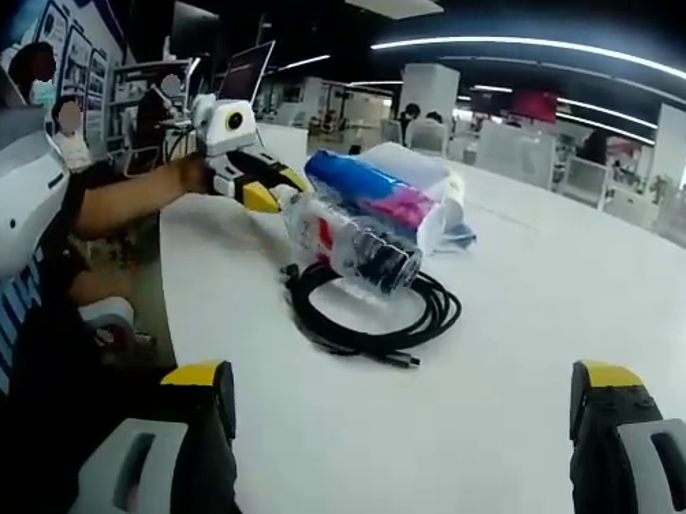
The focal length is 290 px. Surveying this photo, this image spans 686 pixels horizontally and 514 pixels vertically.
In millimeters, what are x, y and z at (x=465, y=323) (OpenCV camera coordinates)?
(105, 60, 233)

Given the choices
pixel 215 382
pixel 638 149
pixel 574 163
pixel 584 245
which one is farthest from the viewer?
pixel 638 149

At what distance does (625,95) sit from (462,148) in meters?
2.930

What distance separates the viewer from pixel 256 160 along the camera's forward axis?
34.8cm

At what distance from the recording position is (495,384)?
0.169 m

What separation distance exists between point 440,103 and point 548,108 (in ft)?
7.280

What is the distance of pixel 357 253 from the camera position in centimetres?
24.0

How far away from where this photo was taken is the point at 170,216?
0.406m

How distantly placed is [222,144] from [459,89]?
5.094 meters

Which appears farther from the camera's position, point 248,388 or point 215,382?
point 248,388

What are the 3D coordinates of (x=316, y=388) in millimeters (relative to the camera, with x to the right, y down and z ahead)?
(-20, 84, 172)

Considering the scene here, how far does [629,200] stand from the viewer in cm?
149.9

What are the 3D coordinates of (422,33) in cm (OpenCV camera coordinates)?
(97.1, -311.8, 305.3)

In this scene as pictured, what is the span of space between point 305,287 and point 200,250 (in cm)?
15.9

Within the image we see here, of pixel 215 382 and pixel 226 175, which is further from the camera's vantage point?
pixel 226 175

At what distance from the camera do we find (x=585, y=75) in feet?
7.721

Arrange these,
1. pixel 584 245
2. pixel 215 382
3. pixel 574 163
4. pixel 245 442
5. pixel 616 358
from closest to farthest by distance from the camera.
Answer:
pixel 215 382
pixel 245 442
pixel 616 358
pixel 584 245
pixel 574 163

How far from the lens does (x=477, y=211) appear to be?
0.534 metres

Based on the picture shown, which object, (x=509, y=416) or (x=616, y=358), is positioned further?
(x=616, y=358)

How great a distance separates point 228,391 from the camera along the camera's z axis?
3.99 inches

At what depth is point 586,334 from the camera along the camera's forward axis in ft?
0.665

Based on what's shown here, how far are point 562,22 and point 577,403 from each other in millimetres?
3595

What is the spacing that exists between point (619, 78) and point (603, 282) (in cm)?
437.9
